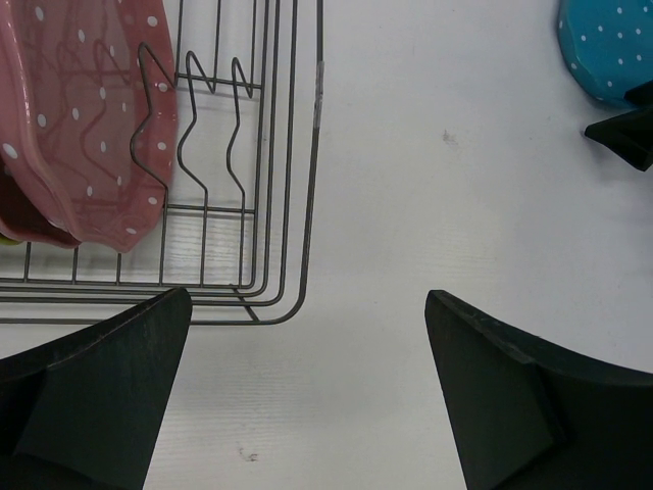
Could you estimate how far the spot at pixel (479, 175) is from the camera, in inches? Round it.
approx. 16 inches
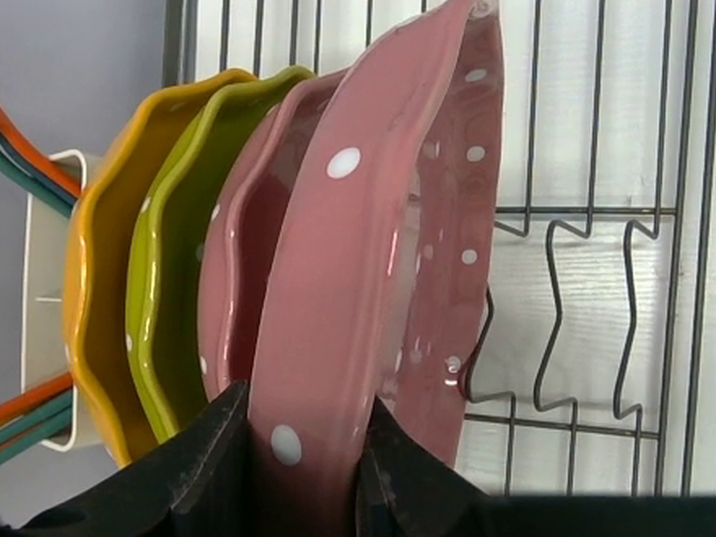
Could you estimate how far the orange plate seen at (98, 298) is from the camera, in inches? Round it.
approx. 8 inches
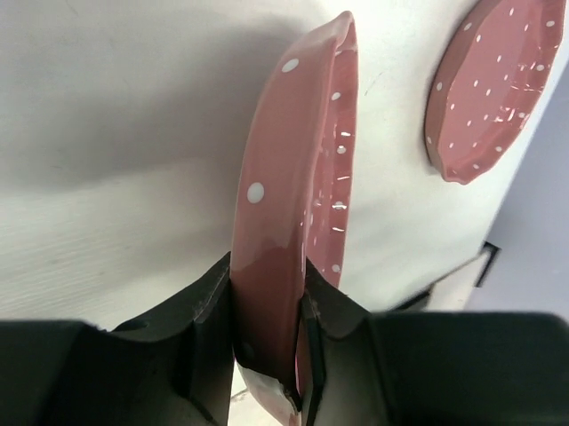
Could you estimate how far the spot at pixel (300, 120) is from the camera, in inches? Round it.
approx. 4 inches
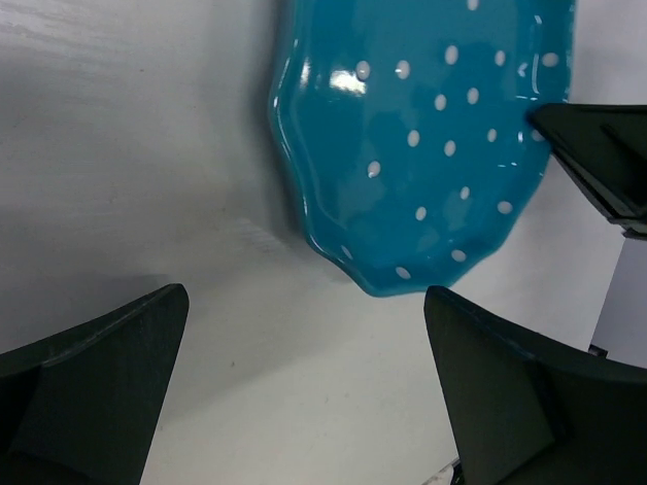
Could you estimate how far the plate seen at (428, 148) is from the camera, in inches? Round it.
approx. 8 inches
